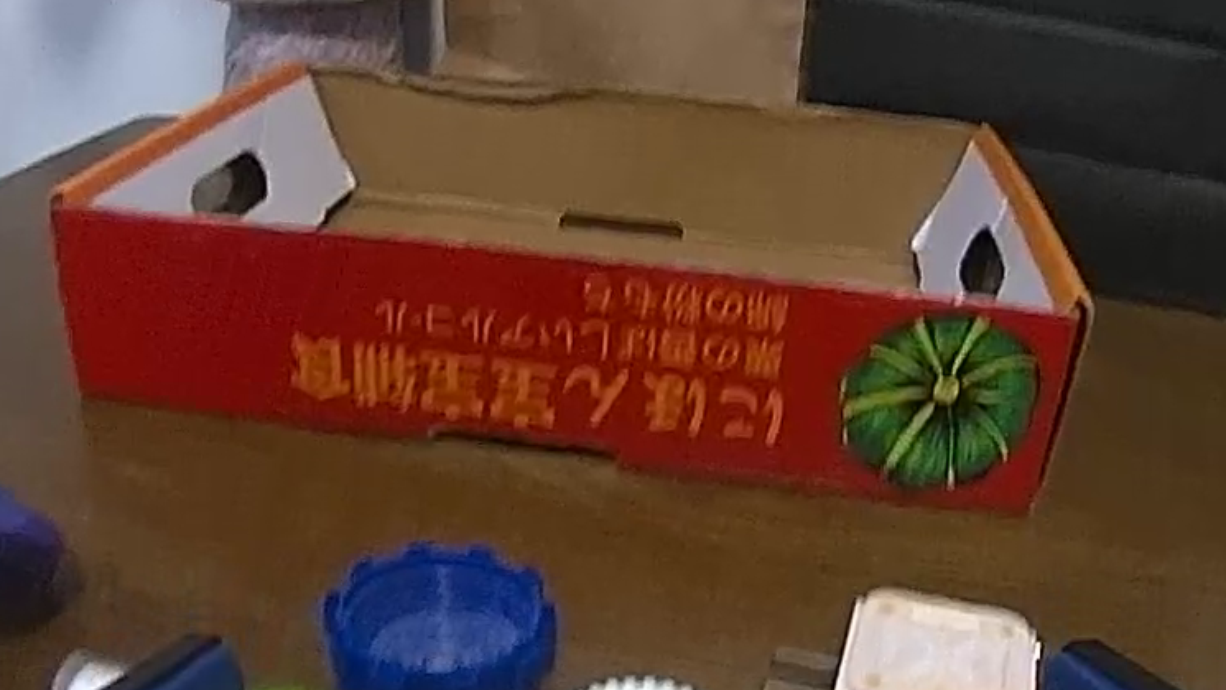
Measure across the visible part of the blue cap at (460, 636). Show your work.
Physical size ≈ 5.3 cm
Edge pixels: (322, 632), (557, 640)
Size in the image = √((557 − 322)² + (640 − 632)²) = 235 px
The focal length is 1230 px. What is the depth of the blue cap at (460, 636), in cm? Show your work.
Distance from the camera = focal length × physical size / size in the image = 1230 × 5.3 / 235 = 27.7 cm
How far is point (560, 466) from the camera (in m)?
0.377
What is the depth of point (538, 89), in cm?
55.9
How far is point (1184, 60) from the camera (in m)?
0.514
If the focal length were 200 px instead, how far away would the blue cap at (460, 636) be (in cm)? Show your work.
Distance from the camera = focal length × physical size / size in the image = 200 × 5.3 / 235 = 4.5 cm
